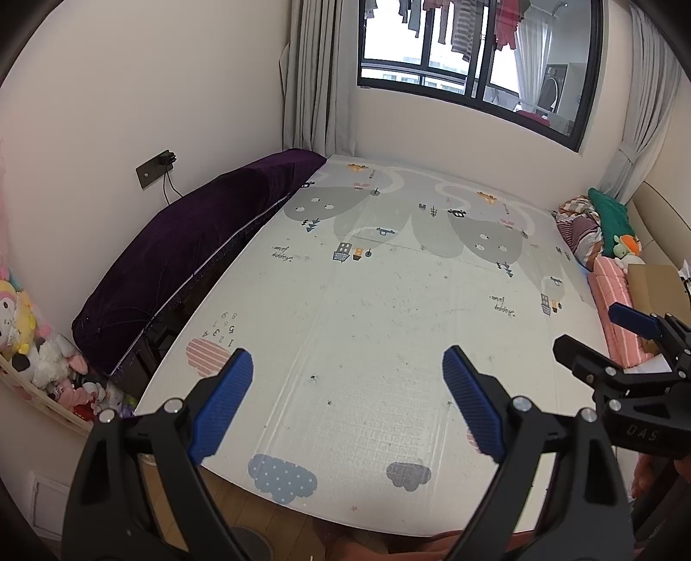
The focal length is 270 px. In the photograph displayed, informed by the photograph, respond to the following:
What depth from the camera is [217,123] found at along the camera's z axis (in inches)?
37.46

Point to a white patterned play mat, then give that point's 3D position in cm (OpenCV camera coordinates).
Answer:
[367,311], at (6.1, 9.1, 76.6)

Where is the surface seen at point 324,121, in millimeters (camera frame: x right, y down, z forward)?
(-136, -950, 1386)

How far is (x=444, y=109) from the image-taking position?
1.245 m

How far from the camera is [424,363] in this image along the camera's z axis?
65.7 centimetres

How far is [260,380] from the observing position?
0.604m

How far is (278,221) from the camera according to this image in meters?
1.055

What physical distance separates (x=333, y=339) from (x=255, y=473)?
405 mm

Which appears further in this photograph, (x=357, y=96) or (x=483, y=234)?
(x=357, y=96)

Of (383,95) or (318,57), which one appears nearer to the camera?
(318,57)

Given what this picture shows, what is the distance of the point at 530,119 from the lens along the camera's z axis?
1.100 metres

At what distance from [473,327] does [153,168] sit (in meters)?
1.247

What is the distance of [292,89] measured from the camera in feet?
4.125

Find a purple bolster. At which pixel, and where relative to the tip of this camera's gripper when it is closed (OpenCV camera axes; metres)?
(186, 259), offset (-0.523, -0.101, 0.619)

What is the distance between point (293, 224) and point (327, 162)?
2.260ft

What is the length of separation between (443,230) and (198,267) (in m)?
0.969

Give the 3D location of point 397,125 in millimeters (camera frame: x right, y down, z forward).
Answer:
(314, -949, 1406)

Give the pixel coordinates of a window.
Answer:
(471, 56)

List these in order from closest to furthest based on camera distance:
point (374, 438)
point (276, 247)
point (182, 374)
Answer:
point (374, 438), point (182, 374), point (276, 247)

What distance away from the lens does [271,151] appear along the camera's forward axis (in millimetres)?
1453
